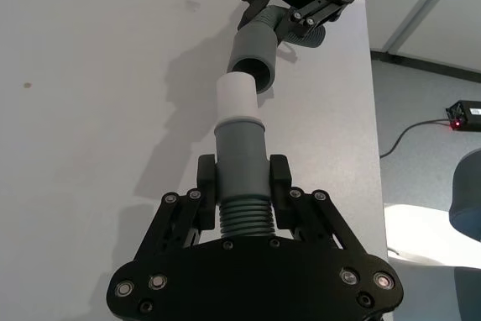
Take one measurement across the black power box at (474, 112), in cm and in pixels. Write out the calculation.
Actual size ≈ 11.6 cm
Edges: (473, 130), (475, 101)
Size in the image = √((475 − 473)² + (130 − 101)²) = 29 px
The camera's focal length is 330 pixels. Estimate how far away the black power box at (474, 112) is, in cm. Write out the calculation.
Distance from the camera = focal length × actual size / size in the image = 330 × 11.6 / 29 = 132.0 cm
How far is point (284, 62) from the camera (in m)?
0.337
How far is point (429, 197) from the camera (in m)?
1.131
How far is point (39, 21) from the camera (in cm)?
31.5
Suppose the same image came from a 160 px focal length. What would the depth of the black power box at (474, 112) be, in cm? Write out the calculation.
Distance from the camera = focal length × actual size / size in the image = 160 × 11.6 / 29 = 64.0 cm
